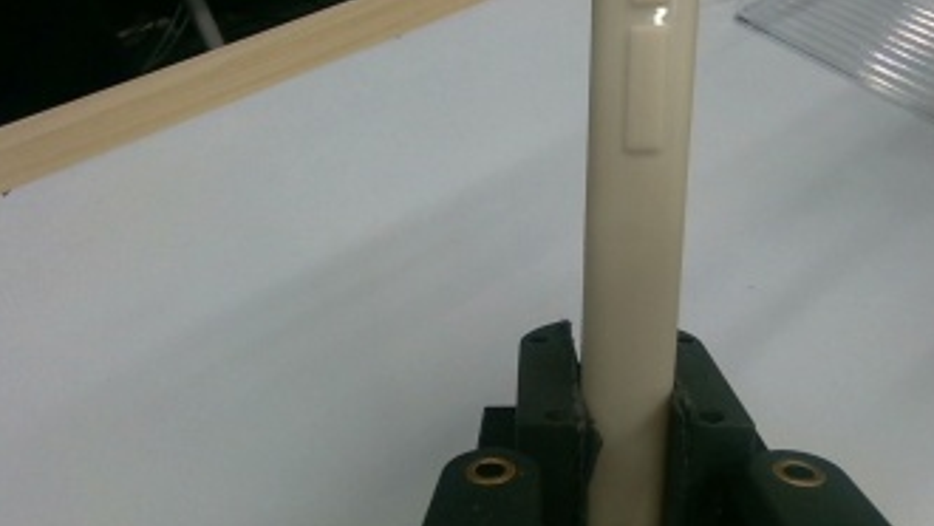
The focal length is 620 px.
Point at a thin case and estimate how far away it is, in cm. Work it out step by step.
Pixel: (635, 210)
Opposite edges: (585, 334), (676, 337)
Apparent span = √((676 - 585)² + (337 - 334)²) = 91 px
Real span ≈ 1.2 cm
Distance = focal length · real span / apparent span = 620 · 1.2 / 91 = 8.2 cm
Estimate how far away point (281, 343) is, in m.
0.227
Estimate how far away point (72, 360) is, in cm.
22.5
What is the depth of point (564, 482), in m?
0.081
